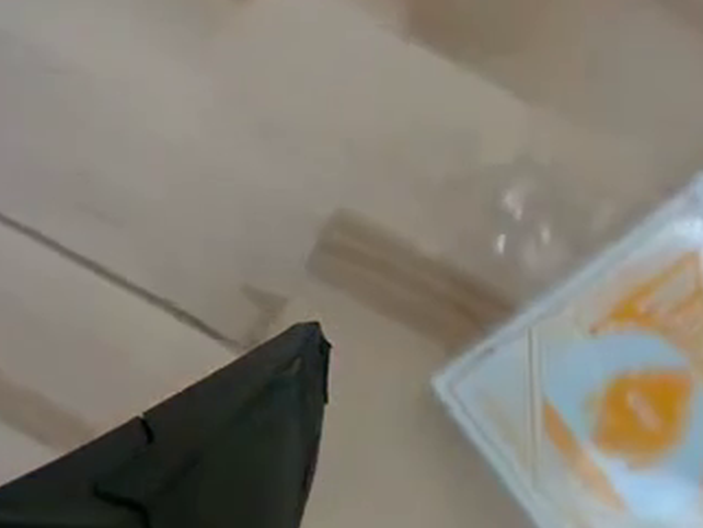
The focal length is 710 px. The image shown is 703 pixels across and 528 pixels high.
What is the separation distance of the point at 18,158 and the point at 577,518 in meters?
0.168

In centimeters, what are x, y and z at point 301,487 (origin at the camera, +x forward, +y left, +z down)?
(9.7, 0.6, 2.9)

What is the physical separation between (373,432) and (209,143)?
0.274 feet

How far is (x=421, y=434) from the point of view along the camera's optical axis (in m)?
0.179

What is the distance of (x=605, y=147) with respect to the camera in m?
0.167

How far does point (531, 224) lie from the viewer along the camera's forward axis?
0.563 feet

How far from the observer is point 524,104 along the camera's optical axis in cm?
17.1

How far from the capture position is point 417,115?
0.580ft

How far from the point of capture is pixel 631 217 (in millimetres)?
166

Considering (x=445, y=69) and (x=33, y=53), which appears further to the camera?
(x=33, y=53)

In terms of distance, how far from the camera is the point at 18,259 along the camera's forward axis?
0.199m

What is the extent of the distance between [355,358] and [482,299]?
0.115 feet

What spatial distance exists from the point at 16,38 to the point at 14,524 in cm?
17.8

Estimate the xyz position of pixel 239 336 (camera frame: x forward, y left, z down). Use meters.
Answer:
(0.187, 0.027, 0.018)

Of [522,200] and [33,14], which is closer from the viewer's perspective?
[522,200]

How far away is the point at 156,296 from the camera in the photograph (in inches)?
7.54

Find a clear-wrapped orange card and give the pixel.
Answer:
(655, 397)
